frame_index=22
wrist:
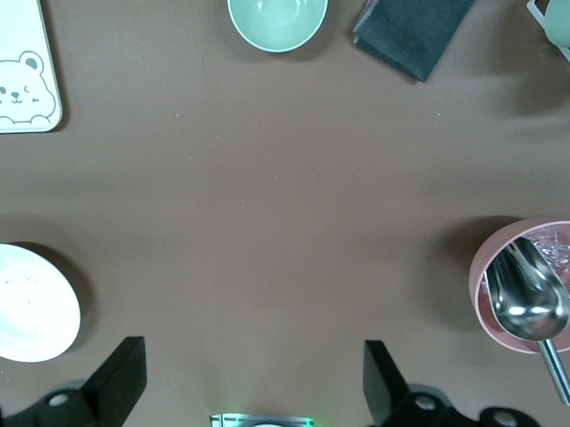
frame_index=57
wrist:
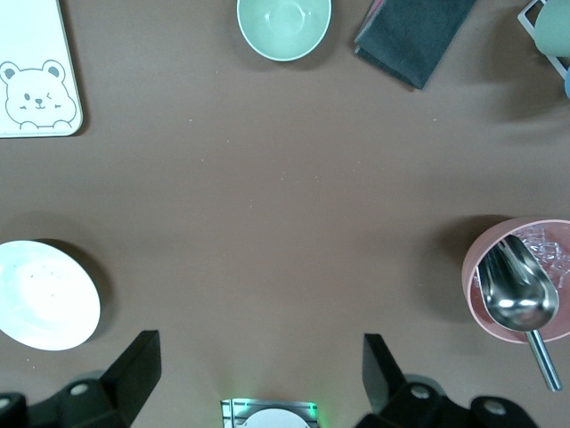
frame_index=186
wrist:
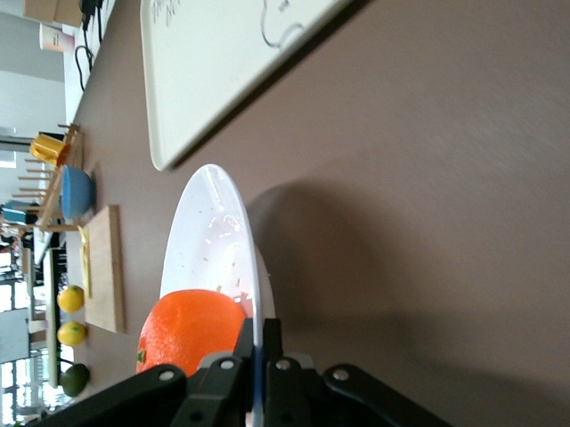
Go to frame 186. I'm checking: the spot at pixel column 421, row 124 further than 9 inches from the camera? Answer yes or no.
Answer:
No.
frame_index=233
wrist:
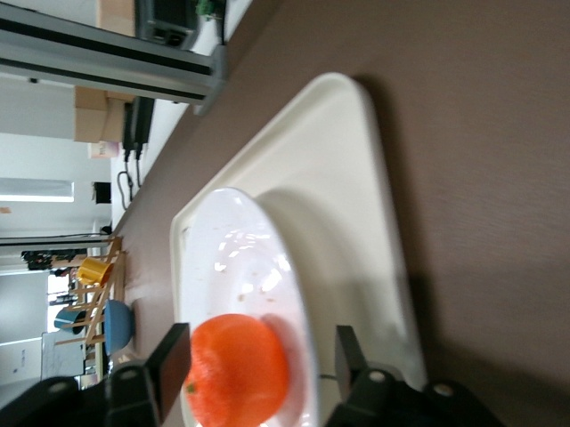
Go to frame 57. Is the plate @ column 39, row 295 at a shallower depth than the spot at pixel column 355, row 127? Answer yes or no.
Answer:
No.
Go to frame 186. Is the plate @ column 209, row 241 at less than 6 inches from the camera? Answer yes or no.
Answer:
No.
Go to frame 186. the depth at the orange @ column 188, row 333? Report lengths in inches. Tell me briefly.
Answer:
Close to 7.2 inches.
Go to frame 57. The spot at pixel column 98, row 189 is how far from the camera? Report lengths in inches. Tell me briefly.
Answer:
It's roughly 22.9 inches from the lens.
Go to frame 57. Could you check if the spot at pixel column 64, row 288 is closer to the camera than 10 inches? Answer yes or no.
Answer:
No.
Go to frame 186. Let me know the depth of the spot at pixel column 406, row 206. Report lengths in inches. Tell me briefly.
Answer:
7.1 inches or so.
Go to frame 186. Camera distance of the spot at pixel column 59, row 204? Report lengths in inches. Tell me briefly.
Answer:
About 38.2 inches.
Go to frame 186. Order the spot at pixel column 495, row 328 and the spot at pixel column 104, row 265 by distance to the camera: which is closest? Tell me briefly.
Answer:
Closer: the spot at pixel column 495, row 328
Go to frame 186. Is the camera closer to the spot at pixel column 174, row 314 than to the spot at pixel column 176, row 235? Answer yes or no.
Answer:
Yes.
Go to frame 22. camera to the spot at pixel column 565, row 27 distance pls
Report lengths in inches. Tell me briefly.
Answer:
Looks like 16.1 inches.
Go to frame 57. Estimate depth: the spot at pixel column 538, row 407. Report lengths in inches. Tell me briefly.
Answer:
I'd say 26.3 inches.
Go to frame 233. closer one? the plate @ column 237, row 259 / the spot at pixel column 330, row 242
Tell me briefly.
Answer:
The closer one is the spot at pixel column 330, row 242.
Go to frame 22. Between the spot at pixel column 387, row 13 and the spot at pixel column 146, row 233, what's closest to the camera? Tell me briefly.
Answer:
The spot at pixel column 387, row 13 is nearer.
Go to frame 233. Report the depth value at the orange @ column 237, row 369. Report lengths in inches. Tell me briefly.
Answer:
That's 8.0 inches.
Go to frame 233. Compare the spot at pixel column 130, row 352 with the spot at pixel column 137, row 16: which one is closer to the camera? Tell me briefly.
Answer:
Pretty sure it's the spot at pixel column 137, row 16.
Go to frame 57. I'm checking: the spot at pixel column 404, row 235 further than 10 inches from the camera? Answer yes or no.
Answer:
Yes.
